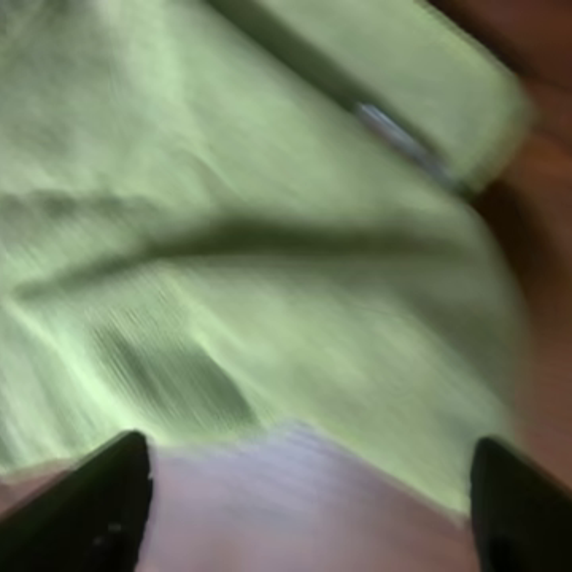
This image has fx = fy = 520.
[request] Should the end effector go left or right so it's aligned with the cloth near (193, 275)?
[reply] left
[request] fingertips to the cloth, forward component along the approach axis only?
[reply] about 103 millimetres
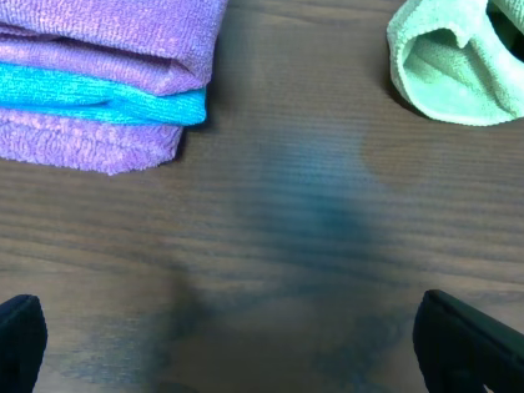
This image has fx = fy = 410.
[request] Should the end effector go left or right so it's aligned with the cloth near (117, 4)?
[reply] left
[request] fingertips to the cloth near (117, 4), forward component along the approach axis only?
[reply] about 106 millimetres
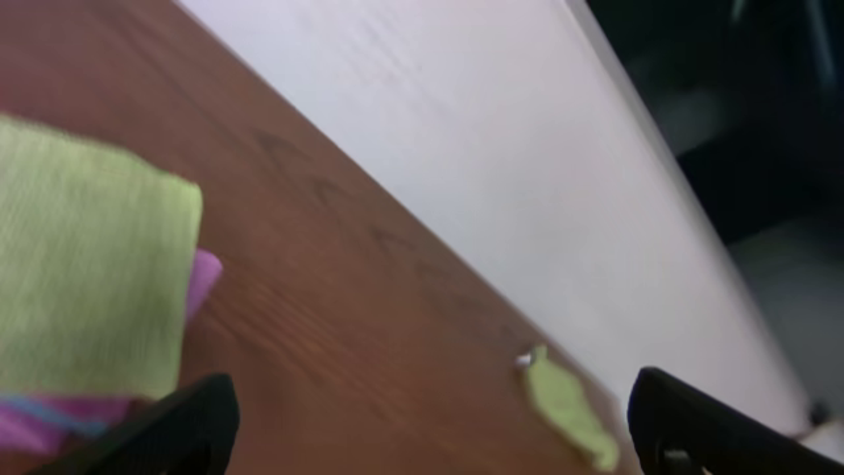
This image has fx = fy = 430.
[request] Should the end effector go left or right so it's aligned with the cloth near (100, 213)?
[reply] left
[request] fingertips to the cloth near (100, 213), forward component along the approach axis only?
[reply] about 147 millimetres
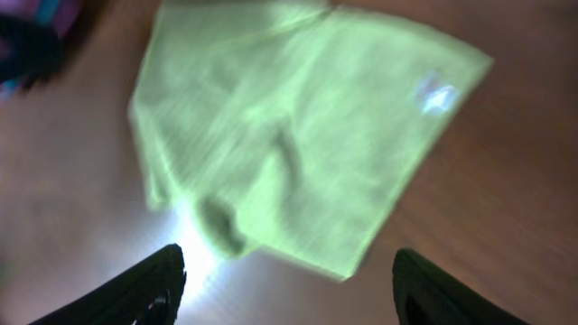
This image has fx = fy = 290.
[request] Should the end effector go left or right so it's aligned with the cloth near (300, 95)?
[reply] right
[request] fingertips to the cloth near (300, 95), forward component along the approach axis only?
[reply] about 214 millimetres
